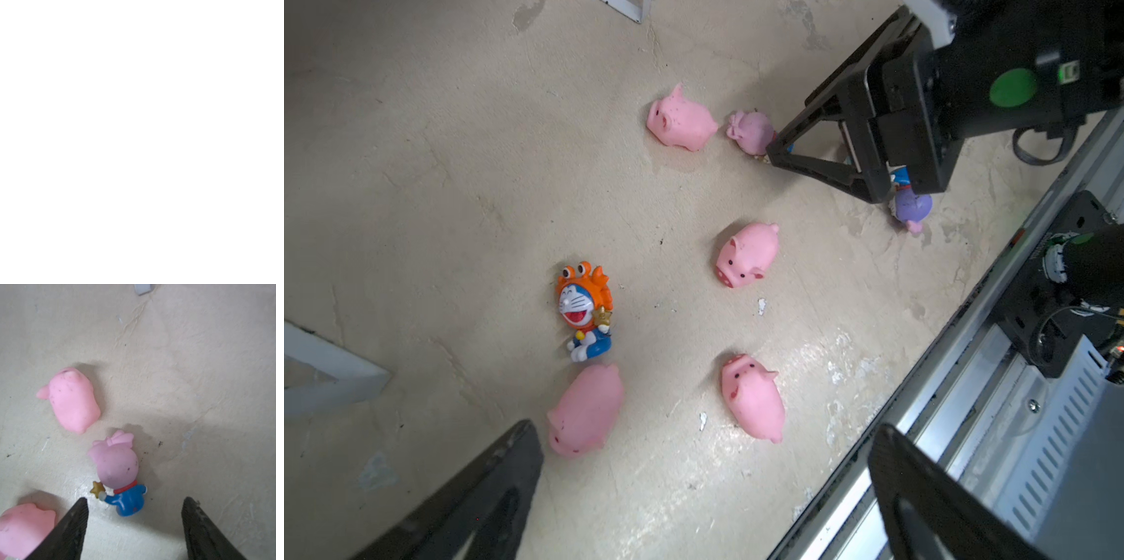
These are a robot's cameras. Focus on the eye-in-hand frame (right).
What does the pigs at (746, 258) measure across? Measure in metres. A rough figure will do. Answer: 0.03 metres.
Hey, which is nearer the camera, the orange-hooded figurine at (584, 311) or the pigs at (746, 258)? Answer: The orange-hooded figurine.
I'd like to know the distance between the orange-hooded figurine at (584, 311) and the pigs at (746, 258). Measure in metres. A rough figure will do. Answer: 0.10 metres.
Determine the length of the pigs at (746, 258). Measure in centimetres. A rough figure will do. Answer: 5 centimetres.
